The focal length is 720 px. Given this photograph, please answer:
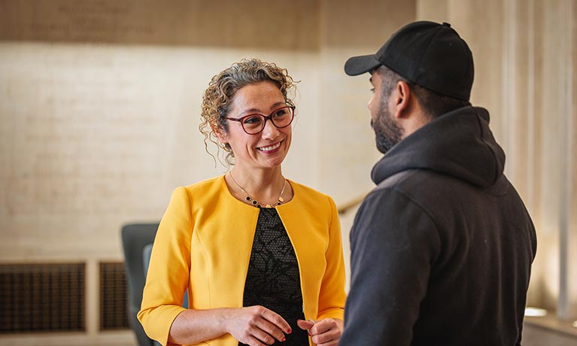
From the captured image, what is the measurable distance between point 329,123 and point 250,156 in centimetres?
455

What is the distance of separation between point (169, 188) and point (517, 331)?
5.01 metres

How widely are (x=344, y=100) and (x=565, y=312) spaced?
10.0 ft

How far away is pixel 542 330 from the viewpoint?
390 cm

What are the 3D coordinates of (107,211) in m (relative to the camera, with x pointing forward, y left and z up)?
(6.14, 1.55, -0.33)

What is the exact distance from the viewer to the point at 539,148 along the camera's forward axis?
427 cm

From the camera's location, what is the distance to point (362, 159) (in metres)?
6.48

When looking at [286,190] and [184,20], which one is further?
[184,20]

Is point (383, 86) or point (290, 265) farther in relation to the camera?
point (290, 265)

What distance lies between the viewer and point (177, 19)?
6273 millimetres

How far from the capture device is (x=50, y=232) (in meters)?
6.06

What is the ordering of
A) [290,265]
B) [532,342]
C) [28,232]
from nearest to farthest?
[290,265], [532,342], [28,232]

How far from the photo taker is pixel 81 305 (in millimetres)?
6059

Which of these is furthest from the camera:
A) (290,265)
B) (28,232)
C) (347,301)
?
(28,232)

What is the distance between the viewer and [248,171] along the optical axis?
197 cm

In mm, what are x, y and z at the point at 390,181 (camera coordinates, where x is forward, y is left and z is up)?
(1305, -186, -16)

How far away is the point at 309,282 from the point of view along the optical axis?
6.19ft

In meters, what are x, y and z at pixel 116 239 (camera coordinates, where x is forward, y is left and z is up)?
(6.12, 1.46, -0.57)

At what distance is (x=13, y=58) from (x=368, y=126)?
312 centimetres

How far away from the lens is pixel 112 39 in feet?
20.3

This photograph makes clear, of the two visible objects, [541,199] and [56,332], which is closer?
[541,199]

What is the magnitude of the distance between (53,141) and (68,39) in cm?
88

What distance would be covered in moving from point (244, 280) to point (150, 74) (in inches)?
184
